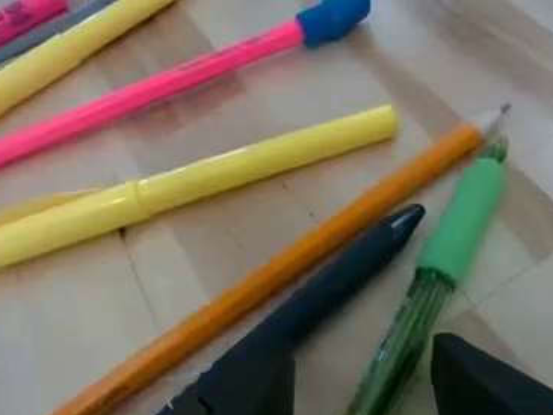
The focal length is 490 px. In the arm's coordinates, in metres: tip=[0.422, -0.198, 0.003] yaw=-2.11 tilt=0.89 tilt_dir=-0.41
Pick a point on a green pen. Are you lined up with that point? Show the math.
Green pen: pixel (417, 302)
Going straight down, the gripper lands at: (368, 365)
Error right in the picture ≈ 0.012 m
Error up in the picture ≈ 0.014 m
Picture right, in the arm's axes = (cos(yaw), sin(yaw)) = (cos(-2.11), sin(-2.11)) = (-0.513, -0.858)
Picture up, in the arm's axes = (-sin(yaw), cos(yaw)) = (0.858, -0.513)
Move = error right · picture right + error up · picture up = 0.012 · (-0.513, -0.858) + 0.014 · (0.858, -0.513) = (0.006, -0.017) m
New position = tip + move = (0.422, -0.198) + (0.006, -0.017) = (0.428, -0.215) m
Length of the move = √(0.006² + (-0.017)²) = 0.018 m
Lined up (within 0.02 m)? 0.018 < 0.02, so yes
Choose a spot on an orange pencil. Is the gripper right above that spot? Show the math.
Orange pencil: pixel (275, 278)
Going straight down, the gripper lands at: (368, 365)
Error right in the picture ≈ -0.022 m
Error up in the picture ≈ 0.024 m
Picture right, in the arm's axes = (cos(yaw), sin(yaw)) = (cos(-2.11), sin(-2.11)) = (-0.513, -0.858)
Picture up, in the arm's axes = (-sin(yaw), cos(yaw)) = (0.858, -0.513)
Move = error right · picture right + error up · picture up = -0.022 · (-0.513, -0.858) + 0.024 · (0.858, -0.513) = (0.032, 0.007) m
New position = tip + move = (0.422, -0.198) + (0.032, 0.007) = (0.454, -0.191) m
Length of the move = √(0.032² + 0.007²) = 0.033 m
Lined up (within 0.02 m)? 0.033 ≥ 0.02, so no
